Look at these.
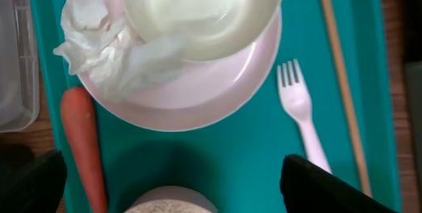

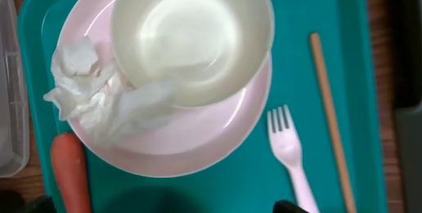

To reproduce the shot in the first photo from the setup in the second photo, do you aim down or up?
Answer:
Down.
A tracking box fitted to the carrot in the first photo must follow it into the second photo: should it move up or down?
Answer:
Down.
